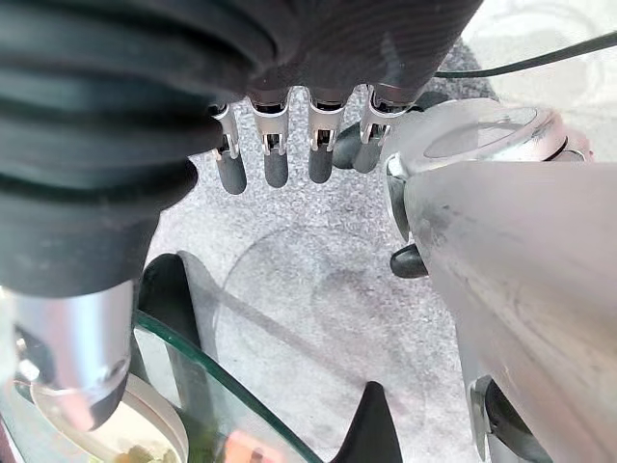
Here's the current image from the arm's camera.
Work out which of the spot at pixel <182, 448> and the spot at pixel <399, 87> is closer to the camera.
The spot at pixel <399, 87>.
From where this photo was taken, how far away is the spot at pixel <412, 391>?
Around 77.3cm.
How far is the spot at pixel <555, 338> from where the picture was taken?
Around 7.8cm.
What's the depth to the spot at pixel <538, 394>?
Around 8.4cm.
